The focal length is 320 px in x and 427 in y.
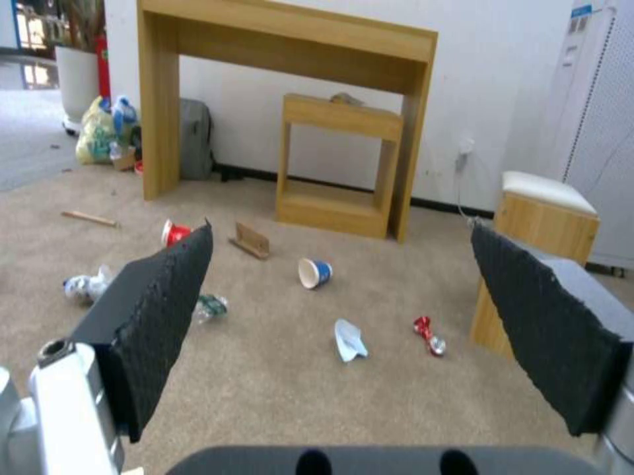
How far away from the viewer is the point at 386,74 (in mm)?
1715

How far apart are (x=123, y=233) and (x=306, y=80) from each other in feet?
4.21

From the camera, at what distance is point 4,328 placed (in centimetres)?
80.8

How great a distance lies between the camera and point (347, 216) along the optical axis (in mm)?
1626

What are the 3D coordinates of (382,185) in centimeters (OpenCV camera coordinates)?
(36.0, -20.4, 174.4)

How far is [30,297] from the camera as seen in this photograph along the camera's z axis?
3.003 ft

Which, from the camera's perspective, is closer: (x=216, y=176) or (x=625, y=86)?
(x=625, y=86)

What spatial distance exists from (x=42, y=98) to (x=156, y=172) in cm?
291.8

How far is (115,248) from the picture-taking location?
120.4cm

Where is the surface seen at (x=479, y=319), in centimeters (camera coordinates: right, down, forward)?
(52.9, 20.7, 102.9)

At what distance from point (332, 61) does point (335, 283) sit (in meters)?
0.96

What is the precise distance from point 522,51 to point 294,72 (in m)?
1.42

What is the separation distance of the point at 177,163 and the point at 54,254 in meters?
0.91

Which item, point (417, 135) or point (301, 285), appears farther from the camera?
point (417, 135)

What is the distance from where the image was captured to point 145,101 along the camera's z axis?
1521 millimetres

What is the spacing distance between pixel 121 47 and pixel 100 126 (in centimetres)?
40.5

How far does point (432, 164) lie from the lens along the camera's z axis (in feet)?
7.10

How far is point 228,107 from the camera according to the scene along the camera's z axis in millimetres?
2107

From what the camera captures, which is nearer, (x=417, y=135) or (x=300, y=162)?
(x=417, y=135)

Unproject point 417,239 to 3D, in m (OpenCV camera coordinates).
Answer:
(0.549, 0.018, 1.732)

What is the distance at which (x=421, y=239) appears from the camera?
68.58 inches

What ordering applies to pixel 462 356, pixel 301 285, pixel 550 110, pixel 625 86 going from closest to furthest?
pixel 462 356
pixel 301 285
pixel 625 86
pixel 550 110

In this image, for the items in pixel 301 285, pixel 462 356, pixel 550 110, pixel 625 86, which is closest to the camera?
pixel 462 356
